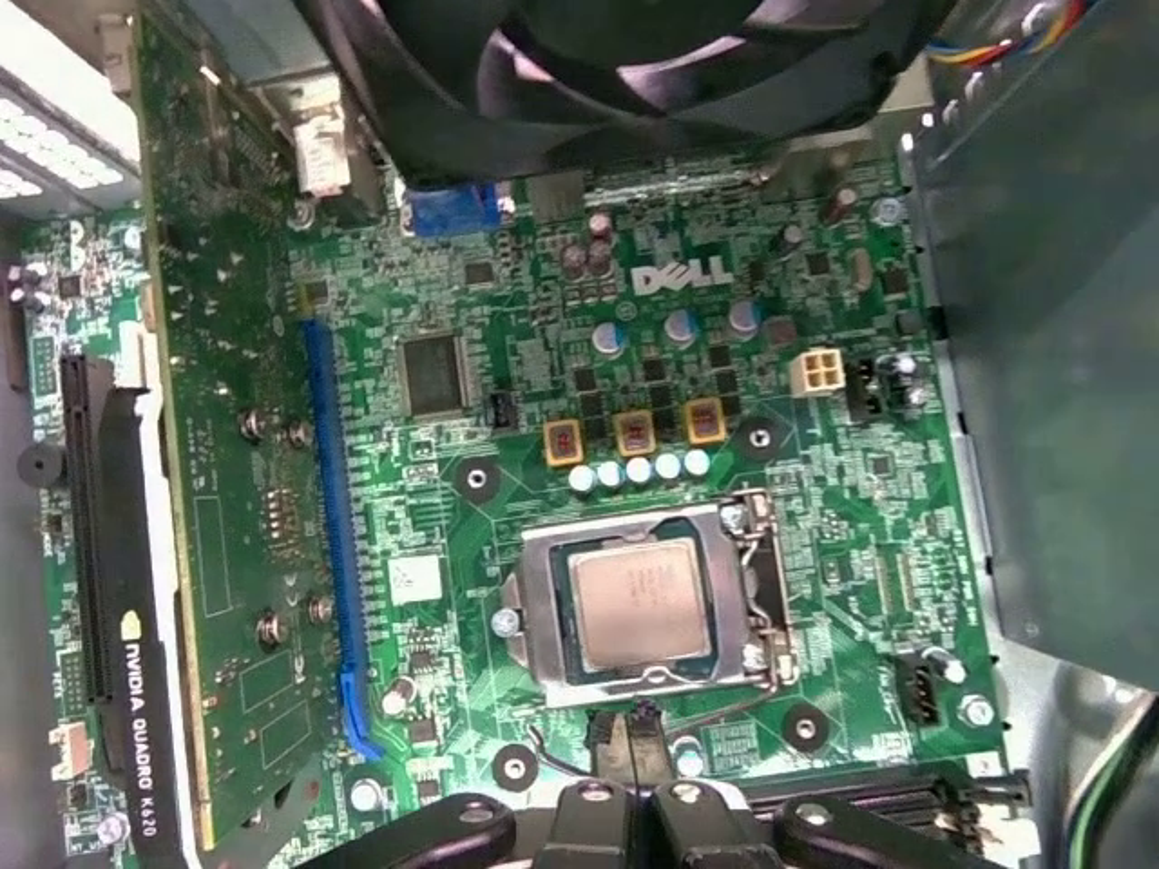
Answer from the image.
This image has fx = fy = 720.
Prompt: The cpu at 632,603: how wide?
(A) 3.2 centimeters
(B) 14.6 centimeters
(C) 6.8 centimeters
(D) 31.3 centimeters
Response: A

Prompt: For this image, determine the depth of the cpu at 632,603.
(A) 138.4 centimeters
(B) 18.0 centimeters
(C) 70.1 centimeters
(D) 35.5 centimeters
Response: B

